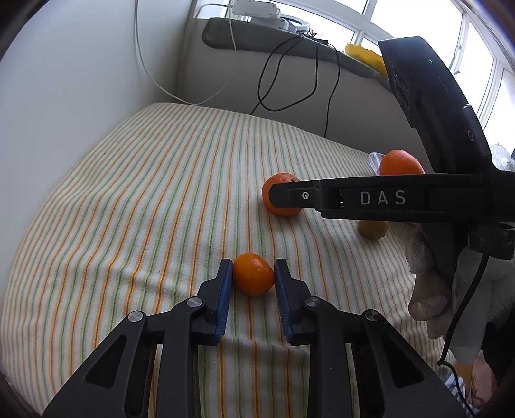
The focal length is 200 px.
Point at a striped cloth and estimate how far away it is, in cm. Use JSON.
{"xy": [145, 199], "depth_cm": 14.5}
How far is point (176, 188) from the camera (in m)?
0.16
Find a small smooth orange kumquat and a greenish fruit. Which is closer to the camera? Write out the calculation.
Small smooth orange kumquat: pixel (253, 278), depth ≈ 10.9 cm
Greenish fruit: pixel (373, 229), depth ≈ 17.2 cm
Comparison: 10.9 < 17.2
Closer to the camera: small smooth orange kumquat
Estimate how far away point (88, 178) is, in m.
0.14
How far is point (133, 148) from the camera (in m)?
0.19
